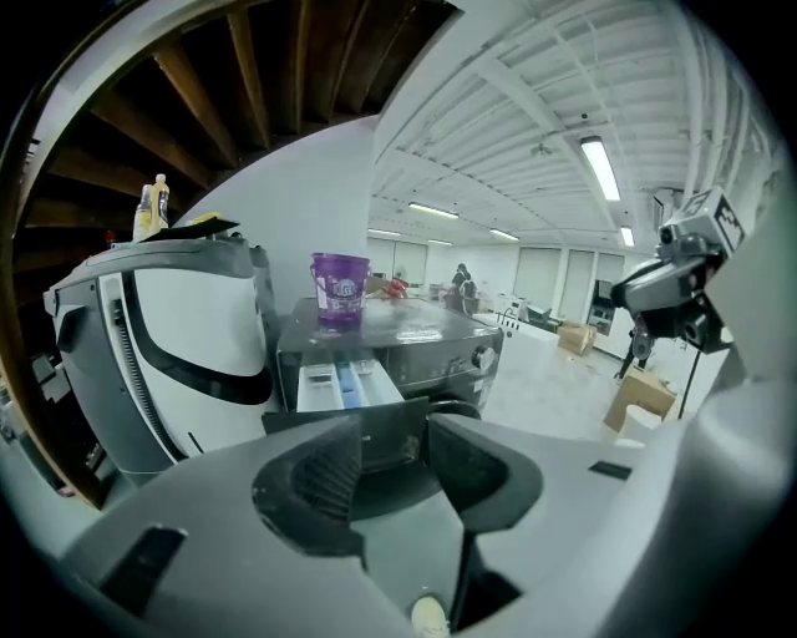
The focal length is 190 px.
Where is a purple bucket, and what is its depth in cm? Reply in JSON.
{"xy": [339, 276], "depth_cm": 47.7}
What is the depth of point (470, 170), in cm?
238.5
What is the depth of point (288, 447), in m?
0.064
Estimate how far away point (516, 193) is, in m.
2.742
